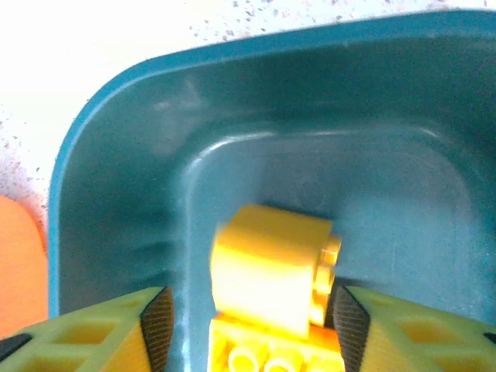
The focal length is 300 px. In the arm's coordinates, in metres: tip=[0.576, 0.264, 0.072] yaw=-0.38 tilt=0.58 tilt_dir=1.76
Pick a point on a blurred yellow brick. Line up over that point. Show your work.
Blurred yellow brick: at (267, 267)
Spot straight below the gripper: (269, 285)
Gap right in the picture ≈ 0.000 m
Gap up in the picture ≈ 0.006 m
Picture right, in the arm's axes = (cos(yaw), sin(yaw)) = (cos(-0.38), sin(-0.38)) = (0.929, -0.371)
Picture up, in the arm's axes = (-sin(yaw), cos(yaw)) = (0.371, 0.929)
Move = gap right * picture right + gap up * picture up = 0.000 * (0.929, -0.371) + 0.006 * (0.371, 0.929) = (0.002, 0.006) m
New position = tip + move = (0.576, 0.264) + (0.002, 0.006) = (0.578, 0.270) m
Length of the move = sqrt(0.002^2 + 0.006^2) = 0.006 m
Already lined up (within 0.02 m)? 0.006 < 0.02, so yes
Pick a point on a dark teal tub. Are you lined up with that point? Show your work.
Dark teal tub: at (117, 155)
Spot straight below the gripper: (269, 285)
Gap right in the picture ≈ -0.056 m
Gap up in the picture ≈ 0.049 m
Picture right, in the arm's axes = (cos(yaw), sin(yaw)) = (cos(-0.38), sin(-0.38)) = (0.929, -0.371)
Picture up, in the arm's axes = (-sin(yaw), cos(yaw)) = (0.371, 0.929)
Move = gap right * picture right + gap up * picture up = -0.056 * (0.929, -0.371) + 0.049 * (0.371, 0.929) = (-0.034, 0.066) m
New position = tip + move = (0.576, 0.264) + (-0.034, 0.066) = (0.542, 0.330) m
Length of the move = sqrt((-0.034)^2 + 0.066^2) = 0.074 m
Lined up (within 0.02 m)? 0.074 >= 0.02, so no
